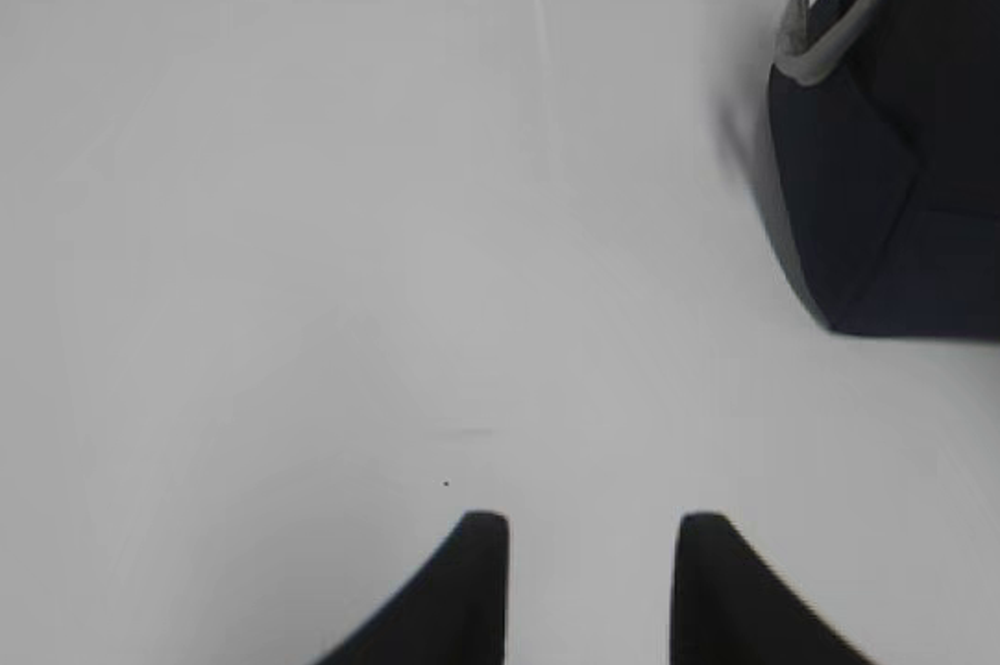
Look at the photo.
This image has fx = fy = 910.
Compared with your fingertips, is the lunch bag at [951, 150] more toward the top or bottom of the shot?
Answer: top
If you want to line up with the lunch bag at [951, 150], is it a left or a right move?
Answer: right
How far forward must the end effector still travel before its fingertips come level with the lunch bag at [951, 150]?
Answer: 0.305 m
